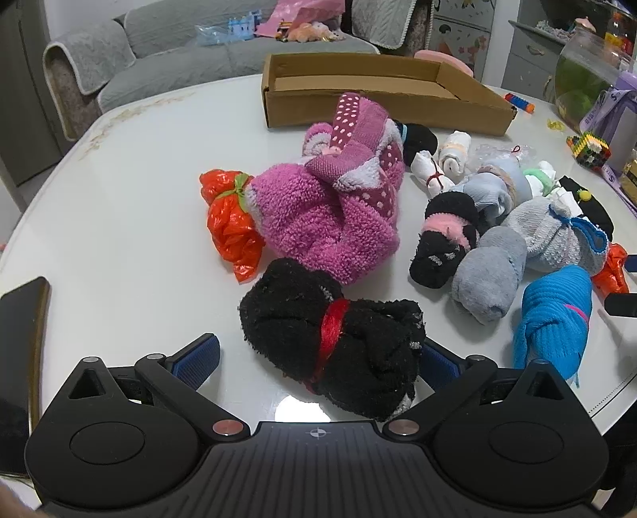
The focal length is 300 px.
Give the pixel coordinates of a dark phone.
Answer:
(20,339)

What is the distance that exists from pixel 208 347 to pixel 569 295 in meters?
0.21

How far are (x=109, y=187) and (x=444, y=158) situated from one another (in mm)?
355

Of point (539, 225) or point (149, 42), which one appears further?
point (149, 42)

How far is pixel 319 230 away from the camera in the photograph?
0.15 meters

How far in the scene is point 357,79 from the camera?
1.453 feet

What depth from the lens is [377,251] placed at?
5.89 inches

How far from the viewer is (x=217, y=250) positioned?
0.641 ft

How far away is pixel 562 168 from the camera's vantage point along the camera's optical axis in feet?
1.01

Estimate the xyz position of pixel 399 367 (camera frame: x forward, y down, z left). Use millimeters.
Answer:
(115, 40, -33)

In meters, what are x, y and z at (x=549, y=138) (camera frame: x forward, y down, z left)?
(0.371, -0.237, -0.414)

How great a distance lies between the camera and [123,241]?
0.22 metres

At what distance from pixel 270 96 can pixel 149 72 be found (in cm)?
112.7

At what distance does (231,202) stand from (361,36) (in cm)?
142.2

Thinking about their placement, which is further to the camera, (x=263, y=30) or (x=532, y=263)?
(x=263, y=30)

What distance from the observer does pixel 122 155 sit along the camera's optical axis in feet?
1.02

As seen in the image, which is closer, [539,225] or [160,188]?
[539,225]

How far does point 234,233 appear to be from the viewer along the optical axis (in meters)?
0.18
